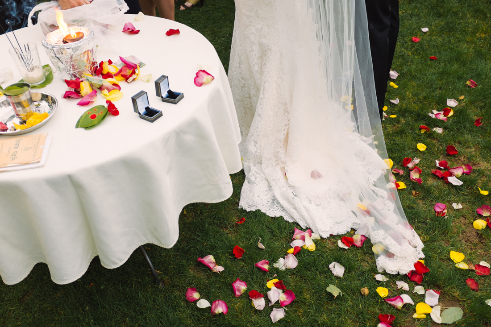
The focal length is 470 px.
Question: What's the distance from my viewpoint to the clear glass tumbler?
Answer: I'd say 1.36 m.

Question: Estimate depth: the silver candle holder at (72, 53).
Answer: It's 1.34 m away.

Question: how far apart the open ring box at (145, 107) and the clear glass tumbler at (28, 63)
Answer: Looks like 0.39 m.

